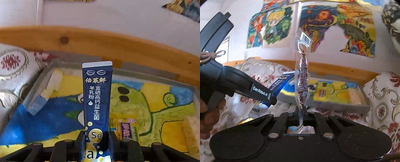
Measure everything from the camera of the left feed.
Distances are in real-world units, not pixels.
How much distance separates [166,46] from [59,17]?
261 millimetres

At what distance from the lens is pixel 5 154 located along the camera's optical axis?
133 mm

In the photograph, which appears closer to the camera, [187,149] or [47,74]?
[187,149]

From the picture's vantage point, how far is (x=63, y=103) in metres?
0.254

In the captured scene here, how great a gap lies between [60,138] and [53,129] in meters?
0.020

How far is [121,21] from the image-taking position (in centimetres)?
32.7

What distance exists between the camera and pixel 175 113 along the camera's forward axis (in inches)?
10.32

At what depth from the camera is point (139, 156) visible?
0.241ft

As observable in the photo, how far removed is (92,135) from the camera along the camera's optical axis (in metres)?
0.138

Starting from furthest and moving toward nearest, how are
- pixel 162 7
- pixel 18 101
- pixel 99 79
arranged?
pixel 162 7 > pixel 18 101 > pixel 99 79

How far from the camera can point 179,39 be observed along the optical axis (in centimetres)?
32.8

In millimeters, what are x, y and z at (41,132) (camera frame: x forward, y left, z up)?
(196, 89, -77)

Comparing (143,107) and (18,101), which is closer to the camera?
(18,101)

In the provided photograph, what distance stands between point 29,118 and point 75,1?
0.917 feet

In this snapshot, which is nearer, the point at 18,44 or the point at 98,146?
the point at 98,146

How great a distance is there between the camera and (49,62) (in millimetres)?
297

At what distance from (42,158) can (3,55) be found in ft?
0.729

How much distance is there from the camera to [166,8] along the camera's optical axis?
0.978 feet

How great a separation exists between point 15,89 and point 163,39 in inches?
13.70

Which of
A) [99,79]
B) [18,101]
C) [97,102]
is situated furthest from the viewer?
[18,101]

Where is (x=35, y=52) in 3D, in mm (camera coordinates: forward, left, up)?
(299, 143, 69)

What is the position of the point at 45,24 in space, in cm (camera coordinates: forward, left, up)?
(33.8, 14.1, 15.3)

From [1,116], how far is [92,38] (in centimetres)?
22.2
